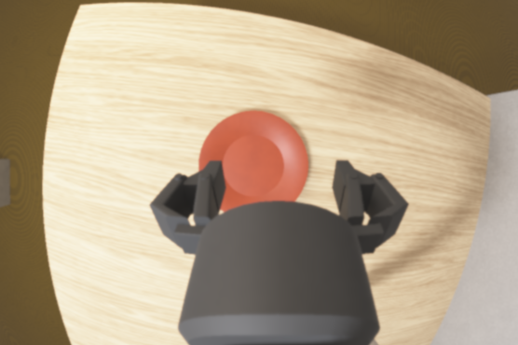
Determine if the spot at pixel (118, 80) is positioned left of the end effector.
yes
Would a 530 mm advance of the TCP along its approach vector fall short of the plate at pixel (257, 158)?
no
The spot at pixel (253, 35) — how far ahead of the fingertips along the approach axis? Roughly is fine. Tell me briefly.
Looks like 340 mm.
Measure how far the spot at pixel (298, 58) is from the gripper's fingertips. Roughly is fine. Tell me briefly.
About 332 mm straight-line.
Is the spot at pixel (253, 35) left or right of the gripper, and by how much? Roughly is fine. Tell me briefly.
Looks like 46 mm left.
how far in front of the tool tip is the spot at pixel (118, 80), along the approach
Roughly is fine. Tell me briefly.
Approximately 266 mm.
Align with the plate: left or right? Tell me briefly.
Looks like left.
